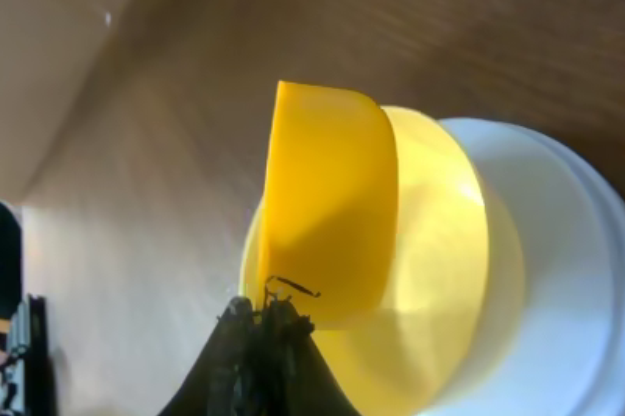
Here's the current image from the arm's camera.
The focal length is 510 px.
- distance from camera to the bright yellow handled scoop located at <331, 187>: 0.122 m.
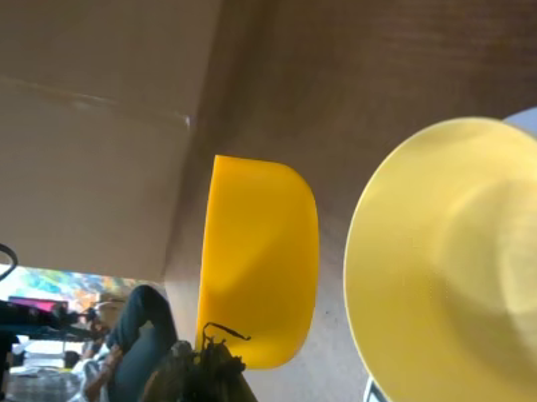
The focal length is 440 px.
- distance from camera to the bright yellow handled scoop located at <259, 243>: 0.121 m.
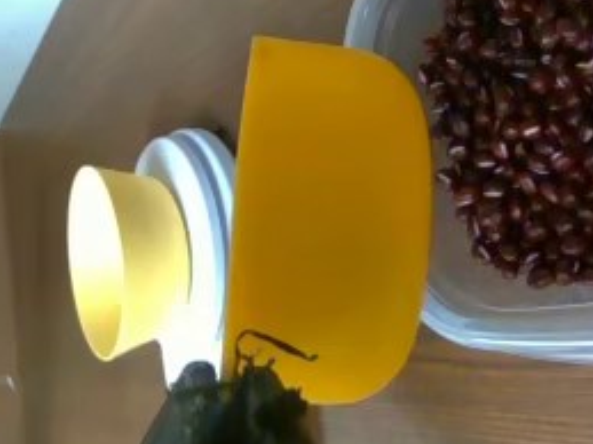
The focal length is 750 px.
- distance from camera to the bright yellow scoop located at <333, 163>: 0.120 m.
